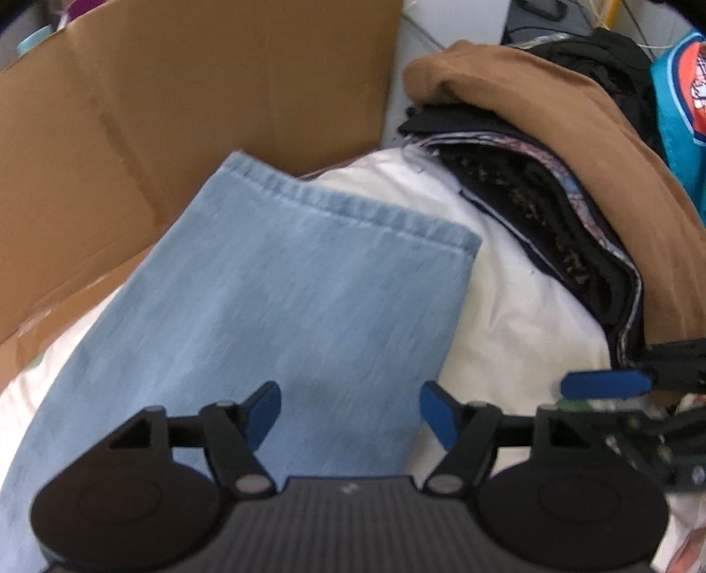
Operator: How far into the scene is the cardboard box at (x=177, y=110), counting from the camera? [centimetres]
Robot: 16.5 centimetres
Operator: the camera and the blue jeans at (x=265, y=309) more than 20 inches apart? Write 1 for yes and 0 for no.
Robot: 0
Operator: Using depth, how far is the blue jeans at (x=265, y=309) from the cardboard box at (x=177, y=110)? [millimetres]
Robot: 145 millimetres
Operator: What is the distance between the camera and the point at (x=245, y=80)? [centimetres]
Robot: 16.8 centimetres
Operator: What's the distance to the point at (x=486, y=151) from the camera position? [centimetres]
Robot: 17.7 centimetres
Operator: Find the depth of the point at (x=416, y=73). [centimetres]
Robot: 18.0 centimetres
